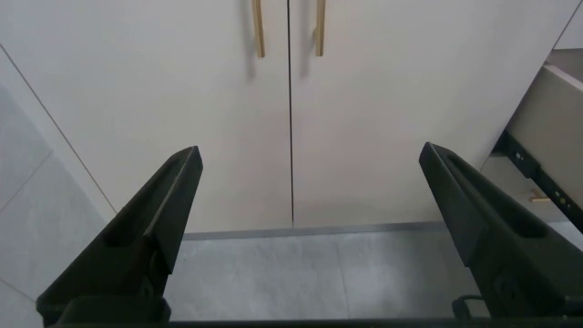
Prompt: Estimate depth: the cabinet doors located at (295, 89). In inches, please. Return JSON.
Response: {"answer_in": 18.4}

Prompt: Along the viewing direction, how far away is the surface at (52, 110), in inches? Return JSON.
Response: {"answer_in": 18.0}

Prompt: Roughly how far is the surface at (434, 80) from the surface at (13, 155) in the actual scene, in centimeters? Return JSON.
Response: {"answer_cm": 66.3}

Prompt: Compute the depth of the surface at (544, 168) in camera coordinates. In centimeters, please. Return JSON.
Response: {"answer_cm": 49.5}

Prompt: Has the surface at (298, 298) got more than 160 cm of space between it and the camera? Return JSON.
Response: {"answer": false}

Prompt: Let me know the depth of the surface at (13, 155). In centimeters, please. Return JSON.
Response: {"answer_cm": 44.8}

